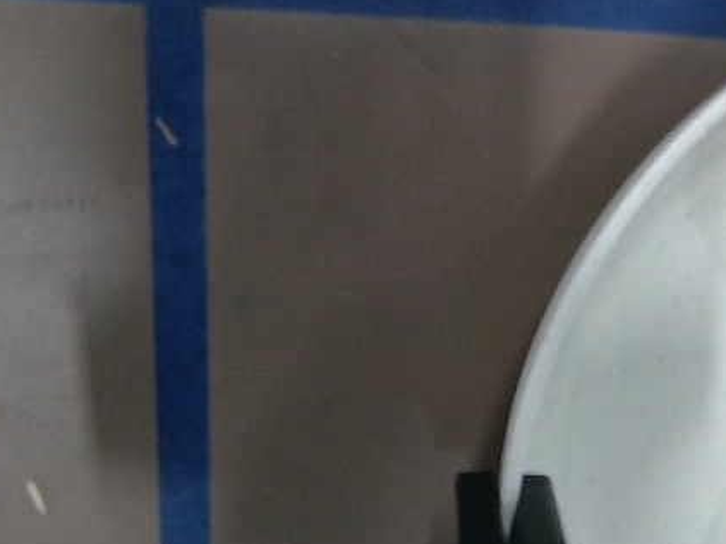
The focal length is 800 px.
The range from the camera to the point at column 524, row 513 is 13 centimetres.
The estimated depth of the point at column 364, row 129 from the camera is 17 centimetres.
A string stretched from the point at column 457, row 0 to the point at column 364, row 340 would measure 7 centimetres.
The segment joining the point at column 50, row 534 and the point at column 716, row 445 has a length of 15 centimetres.
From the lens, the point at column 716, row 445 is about 19 centimetres away.
